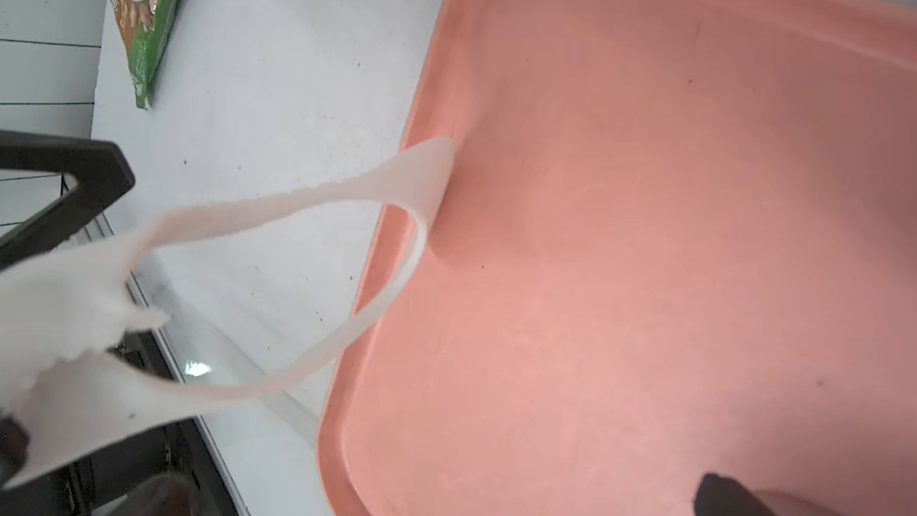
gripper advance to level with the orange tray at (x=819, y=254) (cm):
5
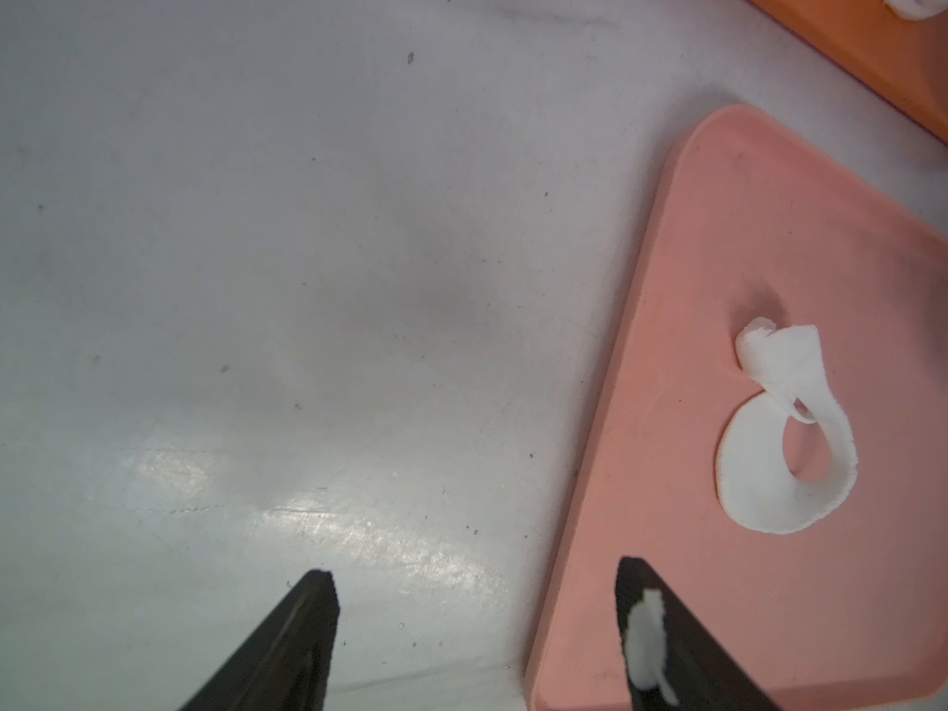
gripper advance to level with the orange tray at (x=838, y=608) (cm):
10
